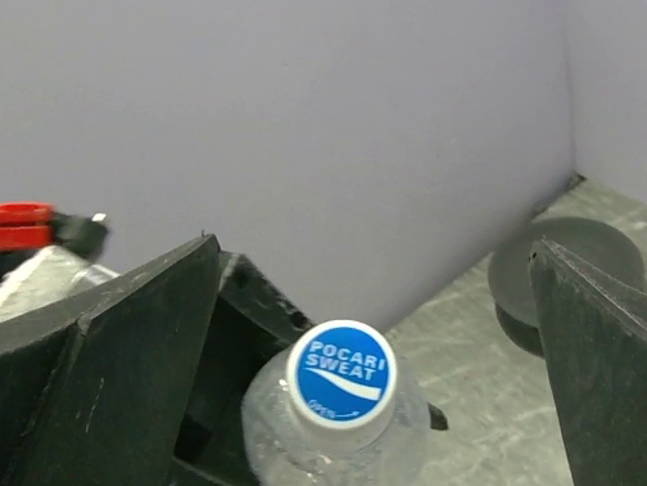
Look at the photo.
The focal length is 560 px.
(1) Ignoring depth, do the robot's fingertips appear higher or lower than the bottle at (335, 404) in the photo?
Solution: In the photo, the robot's fingertips appear higher than the bottle at (335, 404).
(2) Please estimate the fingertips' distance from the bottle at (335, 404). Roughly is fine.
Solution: It's 4 cm.
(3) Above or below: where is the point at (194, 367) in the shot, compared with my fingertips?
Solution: In the shot, the point at (194, 367) is below the fingertips.
